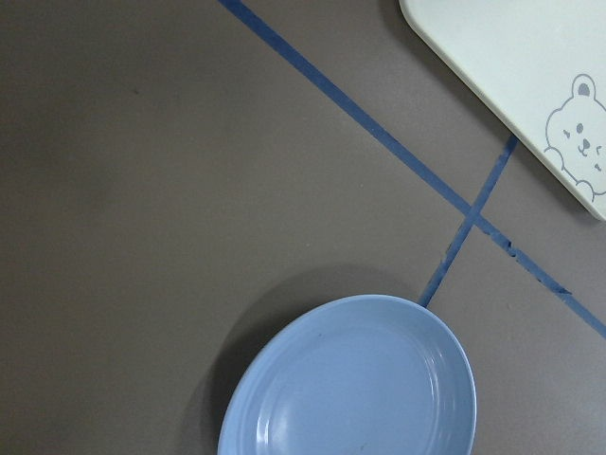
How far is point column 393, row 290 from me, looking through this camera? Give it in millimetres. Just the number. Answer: 337
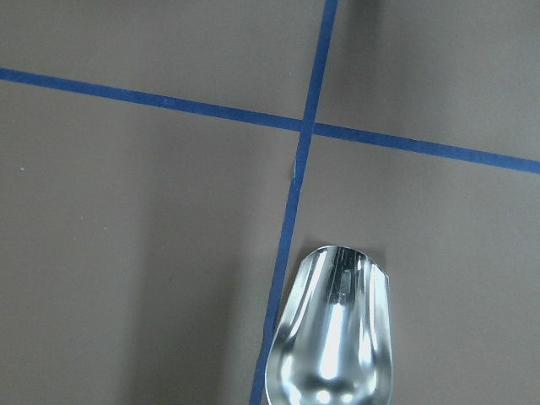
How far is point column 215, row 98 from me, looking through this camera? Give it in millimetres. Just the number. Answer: 332
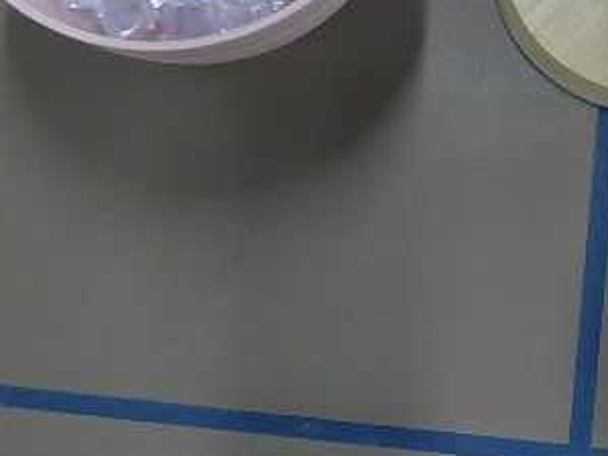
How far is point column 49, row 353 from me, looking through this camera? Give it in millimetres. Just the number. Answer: 455
